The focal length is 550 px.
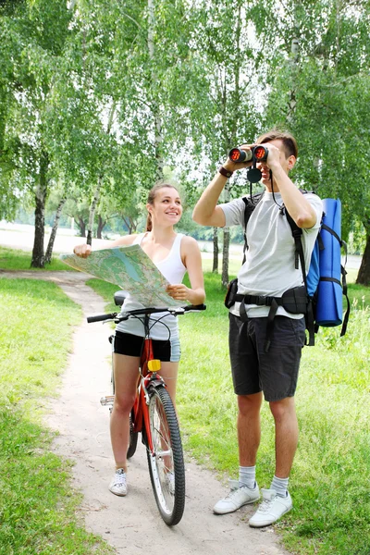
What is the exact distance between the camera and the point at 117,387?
12.1 ft

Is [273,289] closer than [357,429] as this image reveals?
Yes

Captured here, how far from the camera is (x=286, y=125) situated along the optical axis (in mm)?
14531

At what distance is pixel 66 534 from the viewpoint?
3197 millimetres

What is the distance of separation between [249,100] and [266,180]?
1404 centimetres

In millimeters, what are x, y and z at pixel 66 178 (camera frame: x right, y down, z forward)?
(-3404, -2848, 15719)

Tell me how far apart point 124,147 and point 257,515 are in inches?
512

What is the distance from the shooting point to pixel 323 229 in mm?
3406

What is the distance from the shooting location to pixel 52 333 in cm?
888

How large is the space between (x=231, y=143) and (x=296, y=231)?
45.3 feet

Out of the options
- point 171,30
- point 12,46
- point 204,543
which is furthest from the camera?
point 12,46

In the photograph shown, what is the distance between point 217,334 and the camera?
9.47 meters

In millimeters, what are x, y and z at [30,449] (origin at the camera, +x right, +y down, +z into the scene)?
(-1240, 1381, 4418)

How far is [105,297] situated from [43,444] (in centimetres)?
1026

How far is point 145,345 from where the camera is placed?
140 inches

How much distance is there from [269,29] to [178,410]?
1304cm

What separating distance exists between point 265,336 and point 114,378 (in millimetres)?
1164

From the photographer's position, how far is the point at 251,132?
54.0ft

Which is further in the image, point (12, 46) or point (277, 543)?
point (12, 46)

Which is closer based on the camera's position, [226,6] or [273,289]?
[273,289]

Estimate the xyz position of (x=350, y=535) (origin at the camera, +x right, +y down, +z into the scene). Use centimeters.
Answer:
(100, 155, 331)

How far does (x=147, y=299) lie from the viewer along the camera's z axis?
11.4 feet

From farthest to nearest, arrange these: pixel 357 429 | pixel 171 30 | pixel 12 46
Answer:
pixel 12 46
pixel 171 30
pixel 357 429
